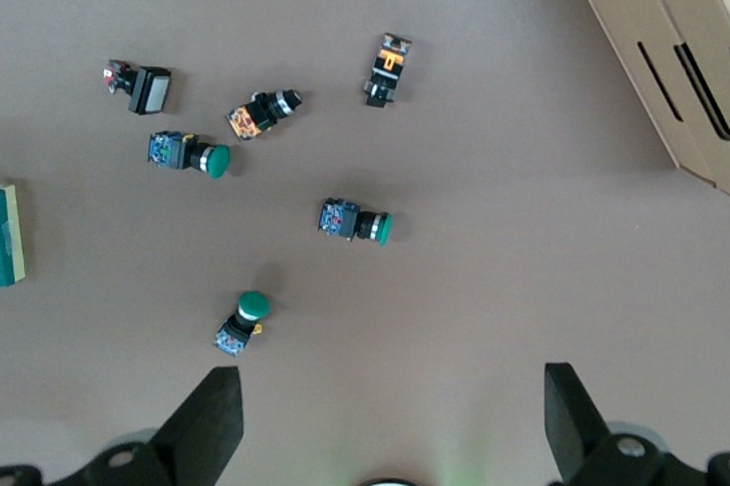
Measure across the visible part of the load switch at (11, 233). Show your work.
Actual size ≈ 12.2 cm
Endpoints: (11, 184), (11, 285)
Size in pixels = 285 - 184 = 101 px
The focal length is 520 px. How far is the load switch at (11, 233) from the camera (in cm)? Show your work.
Depth = focal length * actual size / size in pixels = 520 * 12.2 / 101 = 62.8 cm
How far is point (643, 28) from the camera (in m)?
0.442
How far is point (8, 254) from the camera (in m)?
0.599
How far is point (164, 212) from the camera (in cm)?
61.0
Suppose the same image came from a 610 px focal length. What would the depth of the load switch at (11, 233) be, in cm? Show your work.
Depth = focal length * actual size / size in pixels = 610 * 12.2 / 101 = 73.7 cm
